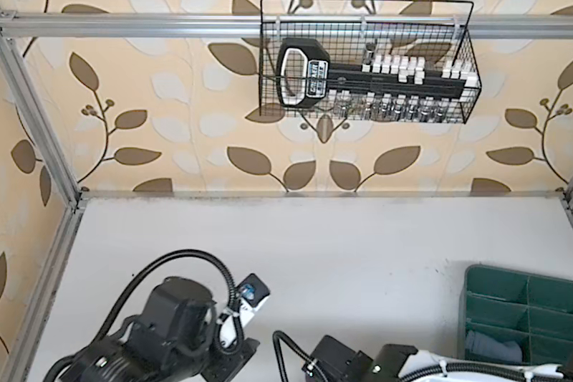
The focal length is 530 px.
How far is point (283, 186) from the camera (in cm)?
124.8
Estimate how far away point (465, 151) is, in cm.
117.0
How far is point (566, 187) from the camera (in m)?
1.243
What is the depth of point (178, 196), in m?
1.241
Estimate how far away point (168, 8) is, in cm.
92.9
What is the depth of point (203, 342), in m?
0.623
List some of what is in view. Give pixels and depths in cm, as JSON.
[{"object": "black socket set holder", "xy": [382, 84], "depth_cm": 84.3}]
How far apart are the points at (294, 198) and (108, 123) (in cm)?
43.7
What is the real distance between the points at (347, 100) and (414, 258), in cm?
39.2
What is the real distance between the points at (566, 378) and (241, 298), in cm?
35.1
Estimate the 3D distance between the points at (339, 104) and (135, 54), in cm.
40.9
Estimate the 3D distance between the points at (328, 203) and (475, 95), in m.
0.450
